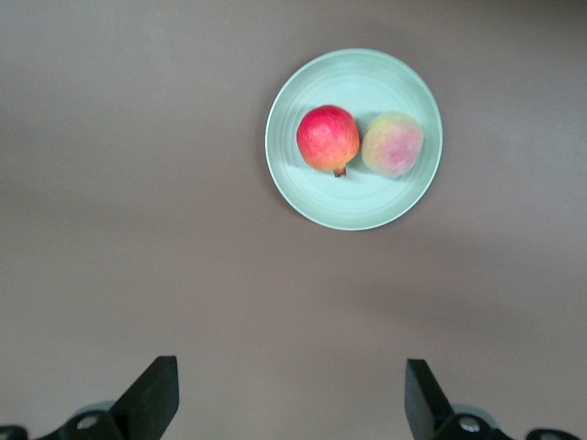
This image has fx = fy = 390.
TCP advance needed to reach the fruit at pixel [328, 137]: 11 inches
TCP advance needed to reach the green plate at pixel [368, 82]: 14 inches
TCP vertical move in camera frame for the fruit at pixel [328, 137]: up
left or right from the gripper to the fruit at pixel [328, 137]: right
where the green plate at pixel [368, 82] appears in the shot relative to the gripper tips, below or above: above
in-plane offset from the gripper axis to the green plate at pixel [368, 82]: right 3 inches, up 8 inches
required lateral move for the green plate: right
